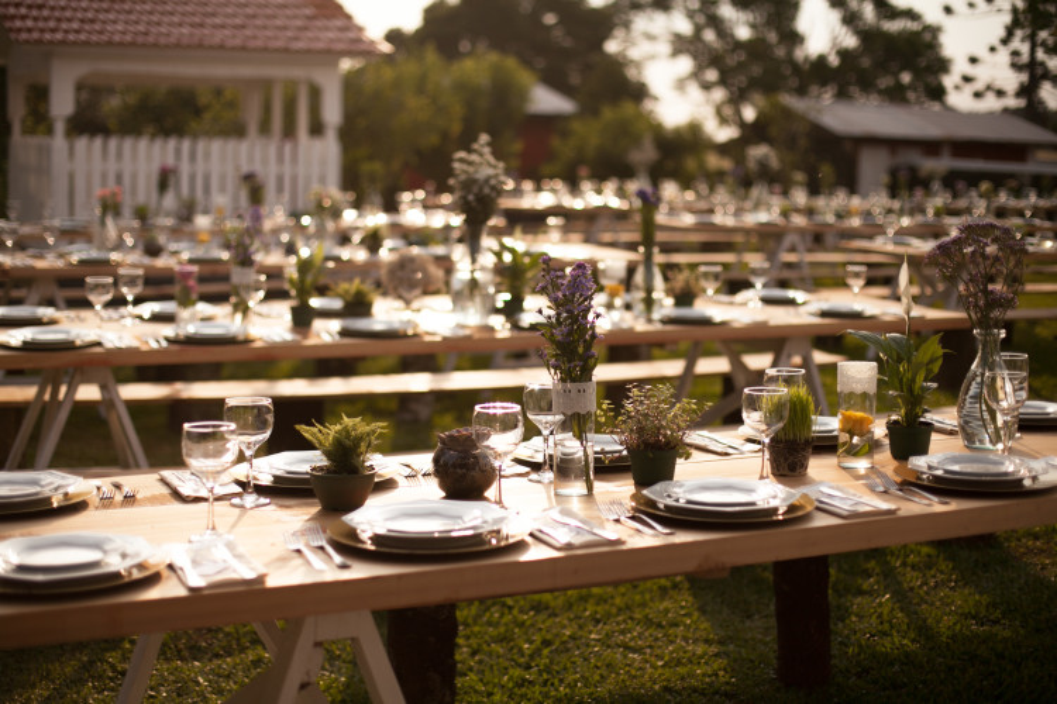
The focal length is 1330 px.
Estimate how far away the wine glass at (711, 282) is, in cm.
582.8
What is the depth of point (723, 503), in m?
2.633
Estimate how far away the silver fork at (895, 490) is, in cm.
286.7
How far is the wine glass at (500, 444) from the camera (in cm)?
264.8
